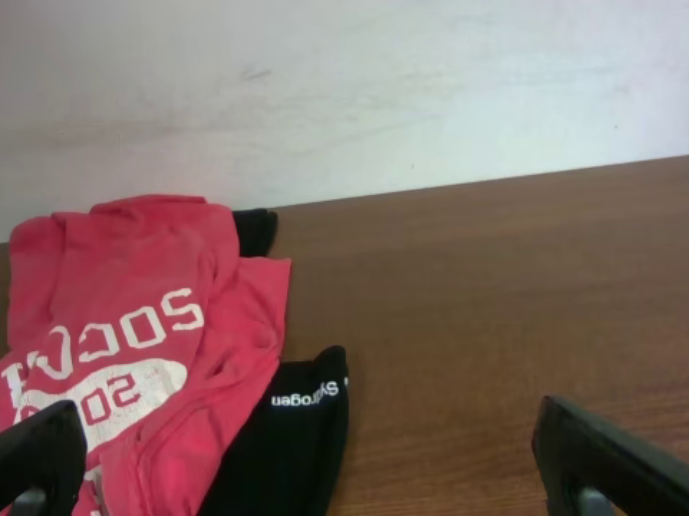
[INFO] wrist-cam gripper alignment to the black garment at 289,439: left by 0.014 meters, down by 0.154 meters
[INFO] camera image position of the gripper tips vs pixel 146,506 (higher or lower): higher
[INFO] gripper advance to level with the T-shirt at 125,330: 0.235 meters
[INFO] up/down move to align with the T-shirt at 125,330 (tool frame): down by 0.141 meters
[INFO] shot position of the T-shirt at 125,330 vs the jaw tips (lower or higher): higher
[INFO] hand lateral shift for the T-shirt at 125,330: left by 0.148 meters
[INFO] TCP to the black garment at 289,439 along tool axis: 0.138 meters
